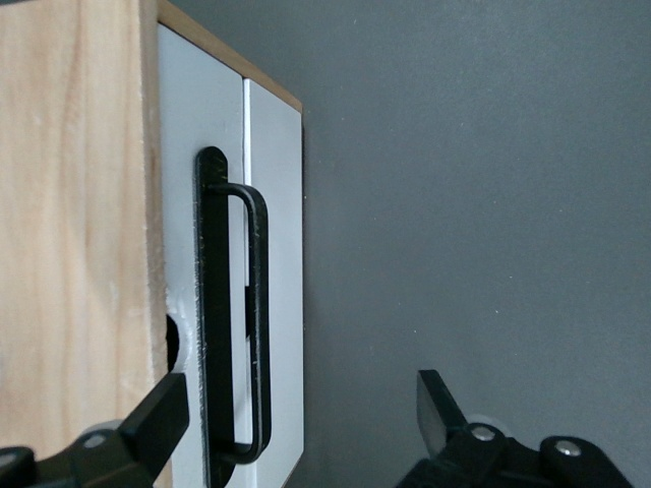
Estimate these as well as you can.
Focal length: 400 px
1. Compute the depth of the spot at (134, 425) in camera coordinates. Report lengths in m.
0.115 metres
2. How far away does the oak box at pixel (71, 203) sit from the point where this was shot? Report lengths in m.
0.191 metres
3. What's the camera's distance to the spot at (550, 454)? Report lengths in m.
0.095 metres
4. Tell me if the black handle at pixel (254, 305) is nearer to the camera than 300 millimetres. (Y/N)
Y
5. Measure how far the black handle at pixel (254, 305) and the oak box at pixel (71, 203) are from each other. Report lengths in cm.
10.5 centimetres
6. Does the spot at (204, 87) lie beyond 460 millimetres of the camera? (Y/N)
N
